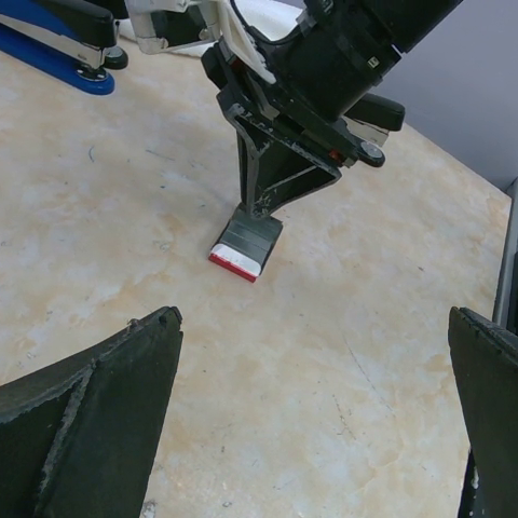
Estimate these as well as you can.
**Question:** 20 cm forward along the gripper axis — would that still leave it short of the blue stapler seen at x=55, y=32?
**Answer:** yes

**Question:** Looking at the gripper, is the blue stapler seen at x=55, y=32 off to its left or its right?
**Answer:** Left.

